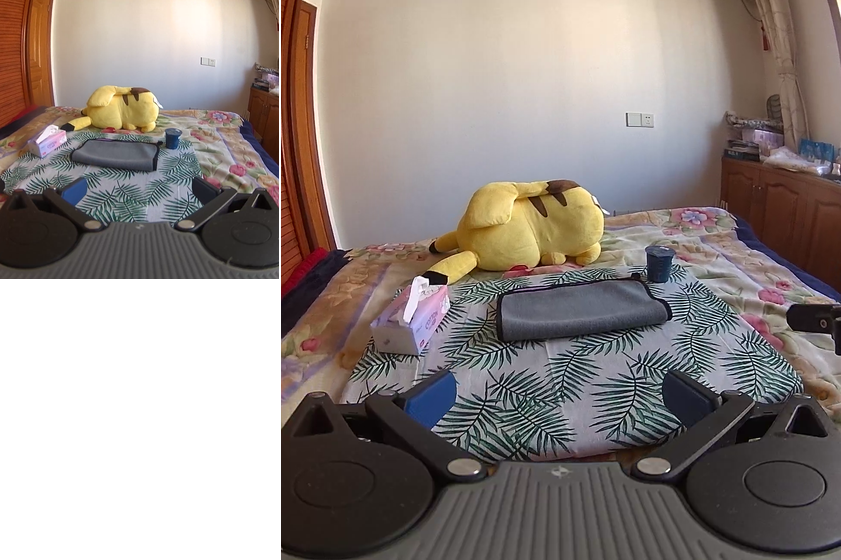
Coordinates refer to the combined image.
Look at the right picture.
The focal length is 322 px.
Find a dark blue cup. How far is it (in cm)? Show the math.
Position in the image: (659, 263)
Edges: (660, 245), (660, 282)
Size in the image = 282 - 245 = 37 px
True size ~ 8.0 cm
Distance from the camera = focal length * true size / size in the image = 322 * 8.0 / 37 = 69.6 cm
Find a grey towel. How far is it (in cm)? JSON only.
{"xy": [580, 309], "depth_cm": 55.3}
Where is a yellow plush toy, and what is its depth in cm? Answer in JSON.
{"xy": [524, 229], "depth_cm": 76.7}
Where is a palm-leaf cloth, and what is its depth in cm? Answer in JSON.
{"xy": [580, 387], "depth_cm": 39.8}
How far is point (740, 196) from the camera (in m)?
1.631
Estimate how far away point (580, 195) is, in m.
0.796
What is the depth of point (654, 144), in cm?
165.8
